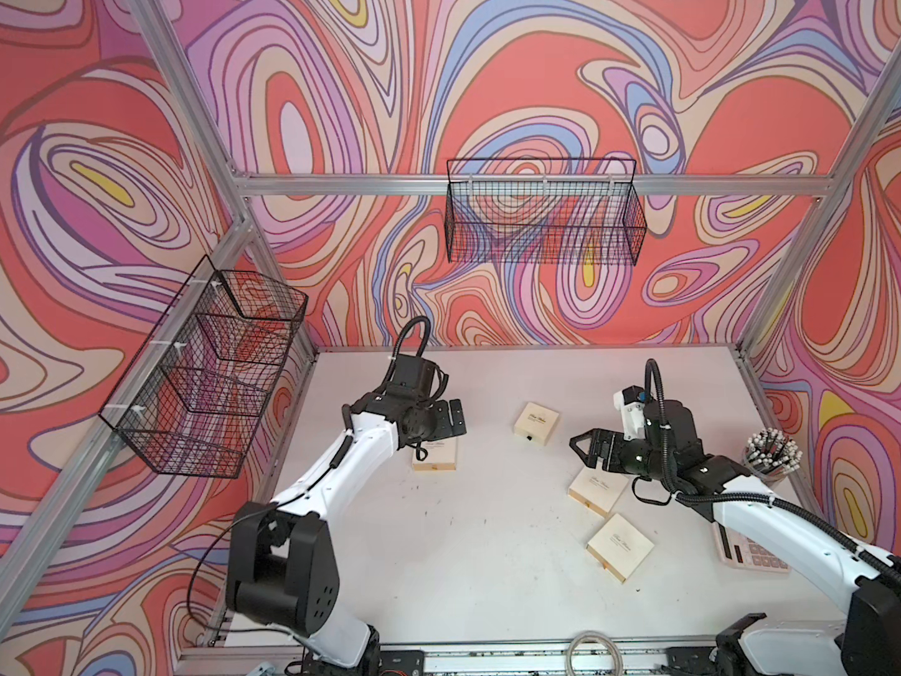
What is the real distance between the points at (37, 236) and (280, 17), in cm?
49.2
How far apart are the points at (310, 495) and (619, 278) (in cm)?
88.3
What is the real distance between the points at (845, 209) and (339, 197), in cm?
102.2
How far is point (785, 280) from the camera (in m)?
1.079
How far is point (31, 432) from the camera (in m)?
0.539
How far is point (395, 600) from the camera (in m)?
0.827
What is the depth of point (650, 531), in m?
0.900
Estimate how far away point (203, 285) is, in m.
0.792
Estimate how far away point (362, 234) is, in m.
1.008
